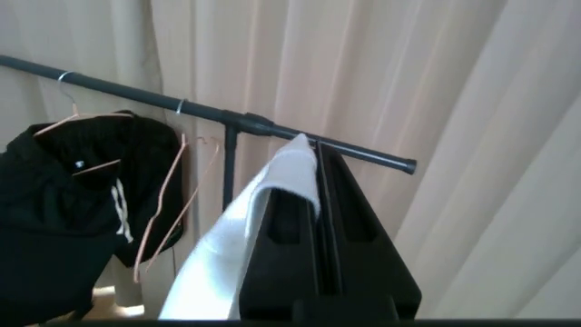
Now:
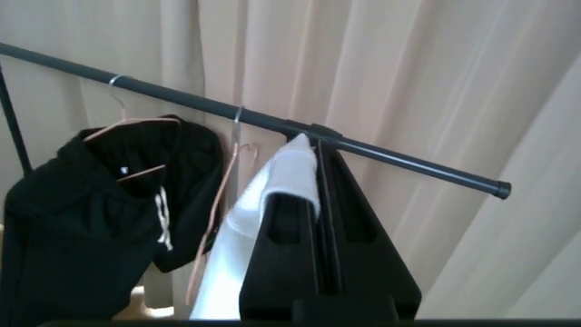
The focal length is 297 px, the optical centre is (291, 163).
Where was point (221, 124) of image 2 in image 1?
[179, 120]
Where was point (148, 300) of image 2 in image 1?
[119, 298]
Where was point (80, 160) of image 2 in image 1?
[31, 154]
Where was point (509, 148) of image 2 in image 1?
[437, 135]
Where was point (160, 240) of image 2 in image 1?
[118, 231]
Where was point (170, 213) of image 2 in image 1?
[128, 206]
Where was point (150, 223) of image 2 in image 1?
[107, 215]
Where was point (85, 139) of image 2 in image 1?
[35, 134]
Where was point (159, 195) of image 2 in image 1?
[115, 188]
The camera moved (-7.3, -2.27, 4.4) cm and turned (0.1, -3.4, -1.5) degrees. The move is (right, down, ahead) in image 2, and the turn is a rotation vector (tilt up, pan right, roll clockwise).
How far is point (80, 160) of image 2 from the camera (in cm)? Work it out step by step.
In image 1: (31, 154)
Lens distortion: too large to triangulate
Depth ≈ 54.2 cm
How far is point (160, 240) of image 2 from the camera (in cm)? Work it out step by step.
In image 1: (118, 231)
Lens distortion: small
With the camera's turn undone = (118, 231) rotated by (-0.1, 3.4, 1.5) degrees = (139, 225)
Parallax in x = 139 − 160 = -21 px
Pixels from centre = 139 − 291 = -152 px
Depth = (focal length × move right − pixels from centre × move ahead) / parallax = (297 × (-7.3) − (-152) × 4.4) / (-21) = (-2168.1 − (-668.8)) / (-21) = -1499.3 / (-21) = 71.4 cm
